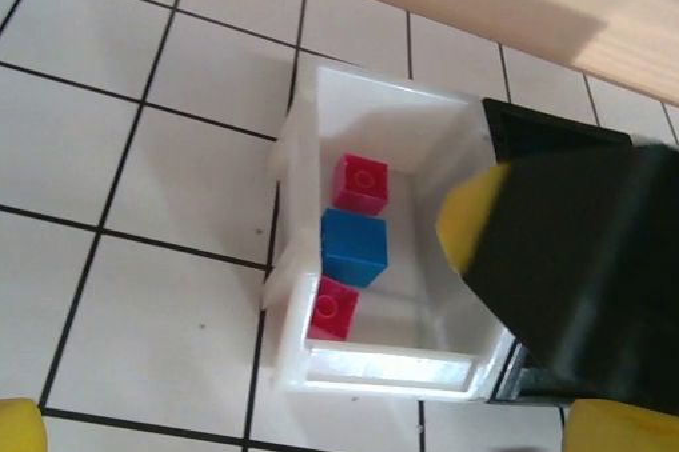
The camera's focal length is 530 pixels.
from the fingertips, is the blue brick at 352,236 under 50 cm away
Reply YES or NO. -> YES
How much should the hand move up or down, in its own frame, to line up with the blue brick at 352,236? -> down: 6.6 cm
